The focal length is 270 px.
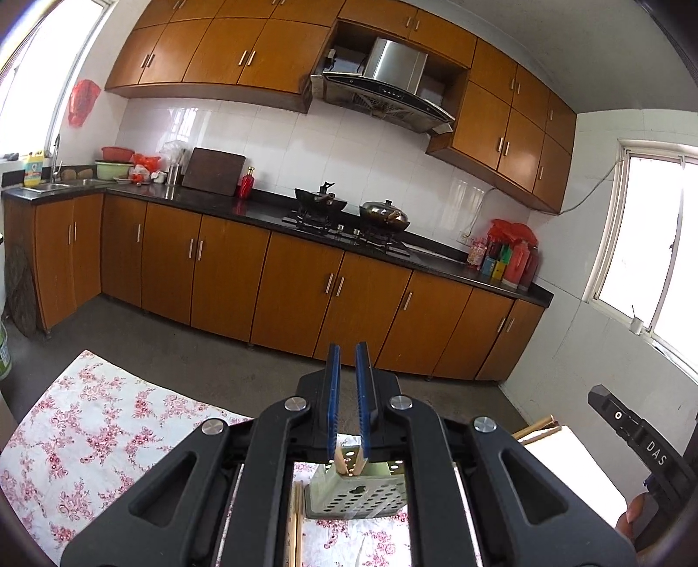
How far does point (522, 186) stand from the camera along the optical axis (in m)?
1.494

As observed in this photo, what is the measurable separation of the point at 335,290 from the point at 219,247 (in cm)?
64.0

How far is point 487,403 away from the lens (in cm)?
161.5

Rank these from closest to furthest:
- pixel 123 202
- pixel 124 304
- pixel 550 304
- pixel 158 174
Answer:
pixel 123 202 < pixel 124 304 < pixel 158 174 < pixel 550 304

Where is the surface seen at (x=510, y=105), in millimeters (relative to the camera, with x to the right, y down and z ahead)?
(1106, -1217, 1284)

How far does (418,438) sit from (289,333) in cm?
145.4

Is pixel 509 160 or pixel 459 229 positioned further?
pixel 459 229

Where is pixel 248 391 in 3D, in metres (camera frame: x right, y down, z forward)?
(-0.489, 0.529, 1.180)

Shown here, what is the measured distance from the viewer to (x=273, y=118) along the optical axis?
1.539 metres

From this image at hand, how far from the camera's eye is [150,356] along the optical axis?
108.3cm

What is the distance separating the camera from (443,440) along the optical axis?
2.38 inches

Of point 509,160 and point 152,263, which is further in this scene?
point 509,160

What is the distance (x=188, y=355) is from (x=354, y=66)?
2.129 m

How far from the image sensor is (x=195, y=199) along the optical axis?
4.211ft

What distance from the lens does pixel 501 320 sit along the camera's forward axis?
157.9 centimetres

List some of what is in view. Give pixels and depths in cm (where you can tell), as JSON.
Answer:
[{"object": "kitchen counter", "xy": [262, 210]}, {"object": "green perforated holder", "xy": [362, 497], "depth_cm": 22.1}, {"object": "floral tablecloth", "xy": [87, 436]}]

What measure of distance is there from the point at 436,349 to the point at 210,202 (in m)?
1.597

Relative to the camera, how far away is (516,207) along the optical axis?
75.51 inches
